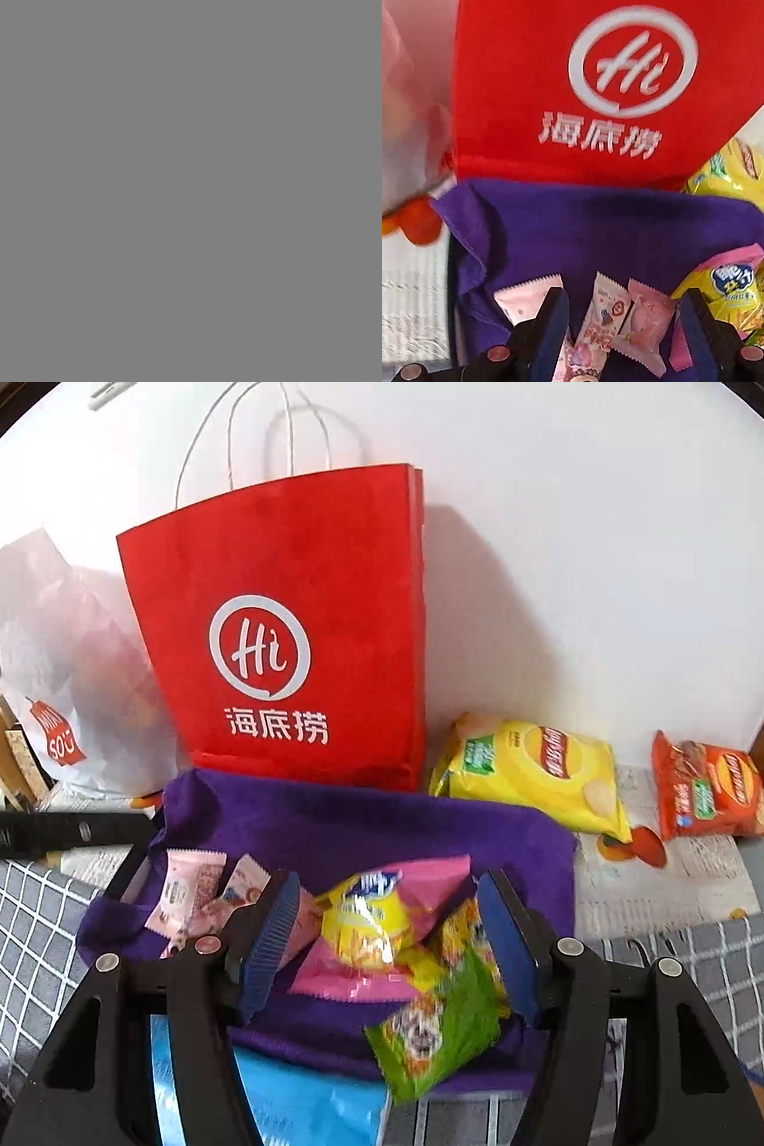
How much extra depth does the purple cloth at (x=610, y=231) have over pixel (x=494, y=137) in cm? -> 5.8 cm
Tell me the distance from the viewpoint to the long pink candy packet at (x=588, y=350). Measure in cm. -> 18.7 cm
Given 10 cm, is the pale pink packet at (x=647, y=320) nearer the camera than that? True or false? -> False
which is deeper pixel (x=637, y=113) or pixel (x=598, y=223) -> Pixel (x=598, y=223)
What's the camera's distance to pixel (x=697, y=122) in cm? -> 22.1 cm
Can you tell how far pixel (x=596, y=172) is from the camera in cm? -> 26.0 cm
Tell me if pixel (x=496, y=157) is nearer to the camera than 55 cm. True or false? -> True
